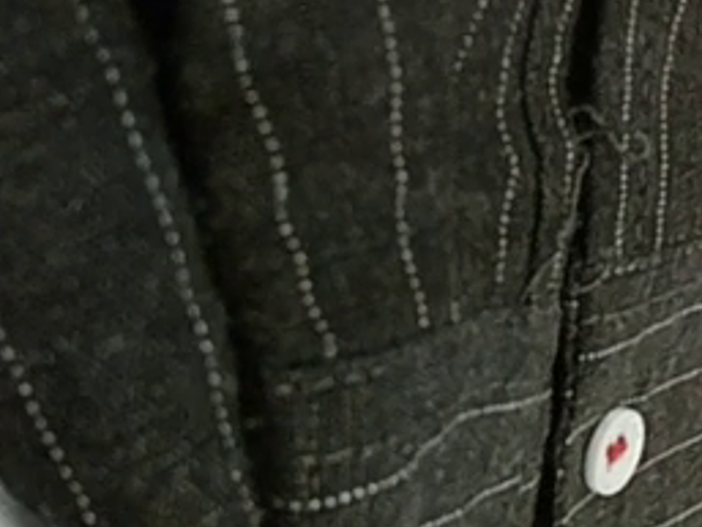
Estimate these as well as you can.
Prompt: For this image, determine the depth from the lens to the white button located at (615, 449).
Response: 4.3 inches

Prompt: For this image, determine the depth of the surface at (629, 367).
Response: 4.2 inches

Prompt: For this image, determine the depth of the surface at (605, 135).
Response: 3.6 inches

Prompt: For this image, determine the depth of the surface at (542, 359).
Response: 3.8 inches

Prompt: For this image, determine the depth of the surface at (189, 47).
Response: 2.2 inches

